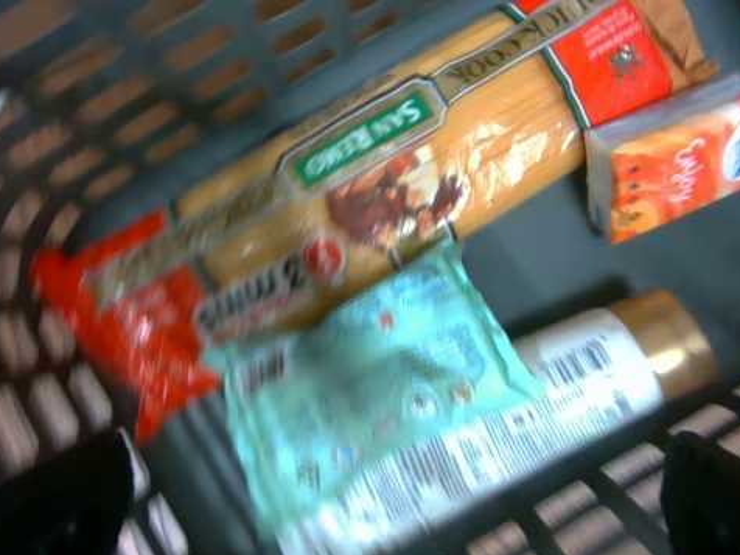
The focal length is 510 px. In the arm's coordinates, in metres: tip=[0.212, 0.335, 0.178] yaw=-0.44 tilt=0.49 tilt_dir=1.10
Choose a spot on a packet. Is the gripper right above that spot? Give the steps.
Packet: at (347, 389)
Spot straight below the gripper: (383, 373)
Gap right in the picture ≈ -0.014 m
Gap up in the picture ≈ -0.007 m
Picture right, in the arm's axes = (cos(yaw), sin(yaw)) = (cos(-0.44), sin(-0.44)) = (0.905, -0.426)
Picture up, in the arm's axes = (-sin(yaw), cos(yaw)) = (0.426, 0.905)
Move = gap right × picture right + gap up × picture up = -0.014 × (0.905, -0.426) + (-0.007) × (0.426, 0.905) = (-0.016, 0.000) m
Goal = tip + move = (0.212, 0.335) + (-0.016, 0.000) = (0.196, 0.335) m
Distance to move = √((-0.016)² + 0.000²) = 0.016 m
Lined up (within 0.02 m)? 0.016 < 0.02, so yes
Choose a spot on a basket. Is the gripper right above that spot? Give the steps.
Basket: at (146, 86)
Spot straight below the gripper: (383, 373)
Gap right in the picture ≈ -0.087 m
Gap up in the picture ≈ 0.107 m
Picture right, in the arm's axes = (cos(yaw), sin(yaw)) = (cos(-0.44), sin(-0.44)) = (0.905, -0.426)
Picture up, in the arm's axes = (-sin(yaw), cos(yaw)) = (0.426, 0.905)
Move = gap right × picture right + gap up × picture up = -0.087 × (0.905, -0.426) + 0.107 × (0.426, 0.905) = (-0.033, 0.134) m
Goal = tip + move = (0.212, 0.335) + (-0.033, 0.134) = (0.179, 0.469) m
Distance to move = √((-0.033)² + 0.134²) = 0.138 m
Lined up (within 0.02 m)? 0.138 ≥ 0.02, so no
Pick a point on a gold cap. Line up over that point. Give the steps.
Gold cap: at (661, 325)
Spot straight below the gripper: (383, 373)
Gap right in the picture ≈ 0.119 m
Gap up in the picture ≈ 0.020 m
Picture right, in the arm's axes = (cos(yaw), sin(yaw)) = (cos(-0.44), sin(-0.44)) = (0.905, -0.426)
Picture up, in the arm's axes = (-sin(yaw), cos(yaw)) = (0.426, 0.905)
Move = gap right × picture right + gap up × picture up = 0.119 × (0.905, -0.426) + 0.020 × (0.426, 0.905) = (0.116, -0.033) m
Goal = tip + move = (0.212, 0.335) + (0.116, -0.033) = (0.328, 0.302) m
Distance to move = √(0.116² + (-0.033)²) = 0.121 m
Lined up before the move (within 0.02 m)? 0.121 ≥ 0.02, so no
